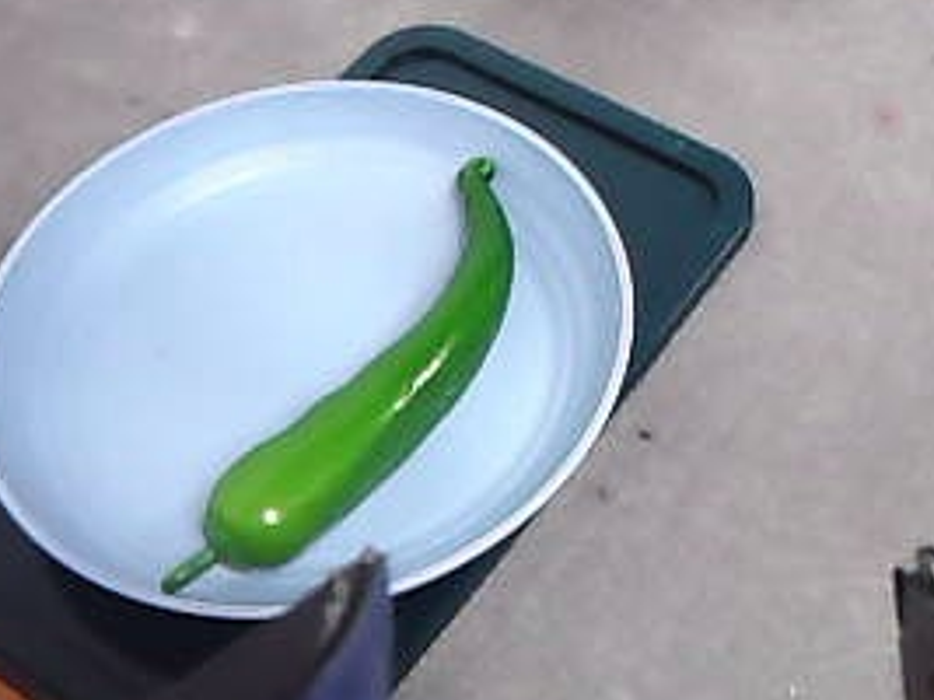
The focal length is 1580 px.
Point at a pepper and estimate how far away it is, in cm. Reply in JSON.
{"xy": [309, 474], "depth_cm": 46.8}
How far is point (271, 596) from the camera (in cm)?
45.9
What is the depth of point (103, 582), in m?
0.441
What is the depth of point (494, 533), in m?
0.449
